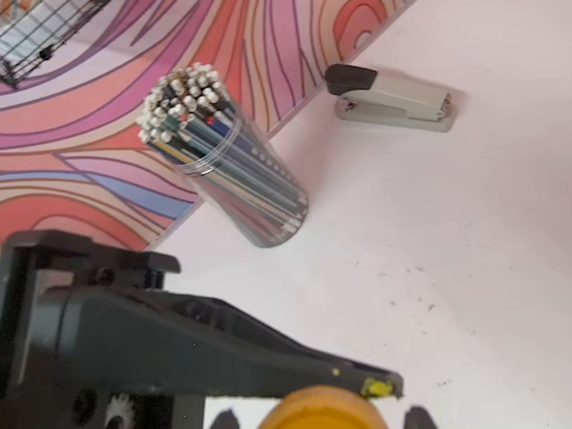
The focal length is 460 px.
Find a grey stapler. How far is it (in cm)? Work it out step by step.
Pixel: (378, 98)
Endpoints: (328, 89), (451, 105)
Size in the image = √((451 − 328)² + (105 − 89)²) = 124 px
True size ≈ 14.2 cm
Depth = focal length × true size ÷ size in the image = 460 × 14.2 ÷ 124 = 52.7 cm
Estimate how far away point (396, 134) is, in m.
0.522
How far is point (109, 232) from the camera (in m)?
0.634
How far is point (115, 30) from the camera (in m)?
0.527
